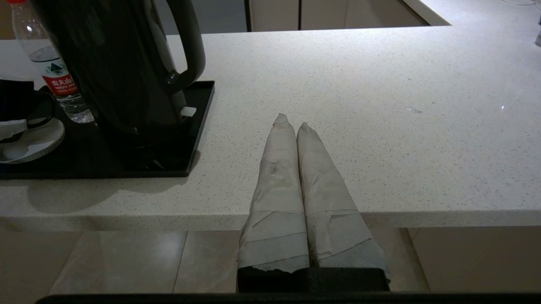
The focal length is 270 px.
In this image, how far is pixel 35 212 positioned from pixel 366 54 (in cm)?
66.0

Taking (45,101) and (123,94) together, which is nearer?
(123,94)

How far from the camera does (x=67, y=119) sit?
488 mm

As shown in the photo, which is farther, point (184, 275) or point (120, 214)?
point (184, 275)

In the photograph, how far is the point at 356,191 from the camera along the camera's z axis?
1.158 feet

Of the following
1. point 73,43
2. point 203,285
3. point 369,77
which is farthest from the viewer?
point 203,285

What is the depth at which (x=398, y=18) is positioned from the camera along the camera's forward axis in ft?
3.62

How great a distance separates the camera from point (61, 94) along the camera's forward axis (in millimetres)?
438

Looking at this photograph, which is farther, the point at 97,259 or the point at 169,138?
the point at 97,259

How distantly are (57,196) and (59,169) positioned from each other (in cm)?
5.2

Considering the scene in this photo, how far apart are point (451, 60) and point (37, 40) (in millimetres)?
748

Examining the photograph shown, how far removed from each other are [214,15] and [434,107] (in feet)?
5.36

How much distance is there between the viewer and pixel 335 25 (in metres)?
1.82

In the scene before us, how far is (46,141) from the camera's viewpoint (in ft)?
1.40

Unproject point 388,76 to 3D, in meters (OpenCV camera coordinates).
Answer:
(0.237, -0.152, 0.548)

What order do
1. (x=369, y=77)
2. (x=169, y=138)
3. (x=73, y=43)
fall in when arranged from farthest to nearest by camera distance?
(x=369, y=77) > (x=169, y=138) > (x=73, y=43)

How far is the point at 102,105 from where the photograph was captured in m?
0.36

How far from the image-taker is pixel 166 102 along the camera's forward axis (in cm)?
38.6

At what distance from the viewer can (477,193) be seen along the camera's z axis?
0.35 metres

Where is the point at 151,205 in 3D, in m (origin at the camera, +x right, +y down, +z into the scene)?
(-0.153, 0.069, 0.352)

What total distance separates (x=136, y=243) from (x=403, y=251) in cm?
113.9

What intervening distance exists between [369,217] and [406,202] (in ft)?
0.16

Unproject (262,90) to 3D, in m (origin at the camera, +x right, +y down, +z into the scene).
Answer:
(-0.016, -0.120, 0.533)
